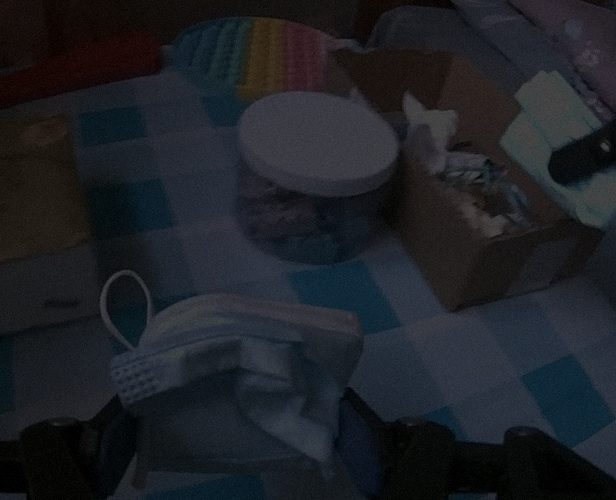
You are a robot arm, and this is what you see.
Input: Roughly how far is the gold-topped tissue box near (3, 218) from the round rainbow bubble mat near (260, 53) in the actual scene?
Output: 35.9 cm.
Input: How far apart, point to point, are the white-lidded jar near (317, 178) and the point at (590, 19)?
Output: 96.6 cm.
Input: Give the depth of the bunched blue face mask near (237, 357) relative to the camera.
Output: 12.3 cm.
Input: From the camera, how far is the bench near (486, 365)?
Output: 28.8 cm.
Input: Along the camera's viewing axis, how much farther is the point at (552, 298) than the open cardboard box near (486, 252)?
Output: 6.4 cm.
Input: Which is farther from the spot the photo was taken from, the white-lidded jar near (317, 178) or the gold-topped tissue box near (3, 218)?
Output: The white-lidded jar.
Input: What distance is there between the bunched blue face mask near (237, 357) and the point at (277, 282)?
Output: 18.5 cm.
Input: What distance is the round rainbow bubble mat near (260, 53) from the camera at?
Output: 51.4 cm.
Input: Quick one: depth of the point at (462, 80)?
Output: 44.3 cm.
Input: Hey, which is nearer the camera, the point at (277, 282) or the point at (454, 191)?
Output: The point at (277, 282).
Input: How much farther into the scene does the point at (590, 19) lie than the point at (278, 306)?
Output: 74.6 cm.
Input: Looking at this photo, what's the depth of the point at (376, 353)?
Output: 28.3 cm.
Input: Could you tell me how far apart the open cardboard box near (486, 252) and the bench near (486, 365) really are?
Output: 6.8 cm.
